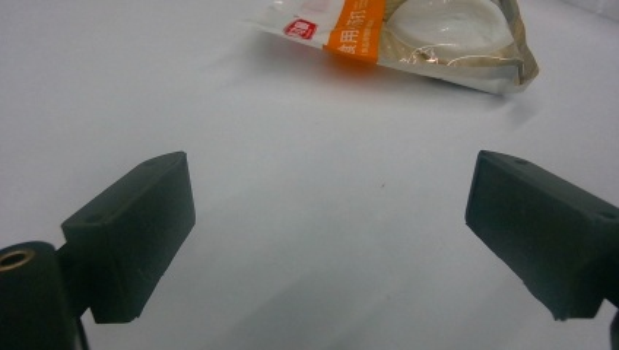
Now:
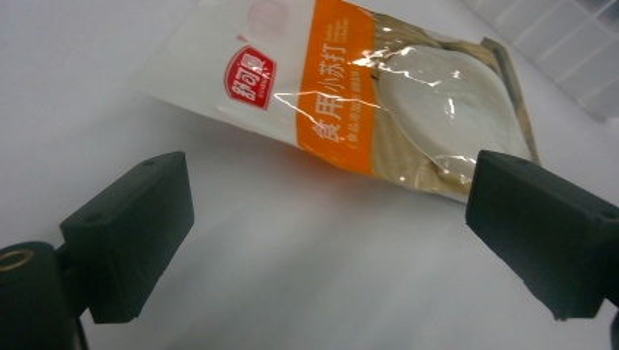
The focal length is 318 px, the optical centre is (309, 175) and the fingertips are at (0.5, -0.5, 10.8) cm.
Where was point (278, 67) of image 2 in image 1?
[318, 26]
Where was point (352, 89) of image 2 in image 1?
[365, 27]
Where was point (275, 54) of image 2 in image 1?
[317, 20]
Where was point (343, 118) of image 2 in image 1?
[359, 41]
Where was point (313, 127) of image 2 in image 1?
[337, 47]
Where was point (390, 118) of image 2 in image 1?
[390, 35]
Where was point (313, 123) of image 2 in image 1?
[338, 46]
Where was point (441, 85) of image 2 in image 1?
[434, 12]
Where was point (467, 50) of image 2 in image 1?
out of view
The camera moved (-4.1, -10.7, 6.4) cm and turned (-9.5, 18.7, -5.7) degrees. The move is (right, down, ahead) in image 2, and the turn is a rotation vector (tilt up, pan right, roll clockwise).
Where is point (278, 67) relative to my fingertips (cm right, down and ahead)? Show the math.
Same point in image 1: (318, 26)
Lens distortion: small
With the camera's turn undone = (318, 26) rotated by (9.5, -18.7, 5.7) degrees = (227, -56)
Parallax in y = -56 − 67 = -123 px
Pixels from centre = -56 − 175 = -231 px
Depth = (focal length × move down − pixels from centre × move ahead) ÷ parallax = (318 × (-10.7) − (-231) × 6.4) ÷ (-123) = (-3402.6 − (-1478.4)) ÷ (-123) = -1924.2 ÷ (-123) = 15.6 cm
Right of the camera = (x − centre x) × depth ÷ focal length = (278 − 309) × 15.6 ÷ 318 = -1.5 cm
Down from the camera = (y − centre y) × depth ÷ focal length = (67 − 175) × 15.6 ÷ 318 = -5.3 cm
Offset = (right, down, depth) − fingertips = (-1.5, -5.3, 15.6) − (0.5, -0.5, 10.8) = (-2.0, -4.8, 4.8) cm
Is that point where the fingertips would close? no
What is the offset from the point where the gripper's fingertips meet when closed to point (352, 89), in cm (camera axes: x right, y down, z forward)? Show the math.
Same point in image 1: (365, 27)
Lens distortion: small
With the camera's turn undone = (365, 27) rotated by (9.5, -18.7, 5.7) degrees = (279, -39)
Parallax in y = -39 − 89 = -128 px
Pixels from centre = -39 − 175 = -214 px
Depth = (focal length × move down − pixels from centre × move ahead) ÷ parallax = (318 × (-10.7) − (-214) × 6.4) ÷ (-128) = (-3402.6 − (-1369.6)) ÷ (-128) = -2033 ÷ (-128) = 15.9 cm
Right of the camera = (x − centre x) × depth ÷ focal length = (352 − 309) × 15.9 ÷ 318 = 2.2 cm
Down from the camera = (y − centre y) × depth ÷ focal length = (89 − 175) × 15.9 ÷ 318 = -4.3 cm
Offset = (right, down, depth) − fingertips = (2.2, -4.3, 15.9) − (0.5, -0.5, 10.8) = (1.7, -3.8, 5.1) cm
Is that point where the fingertips would close? no
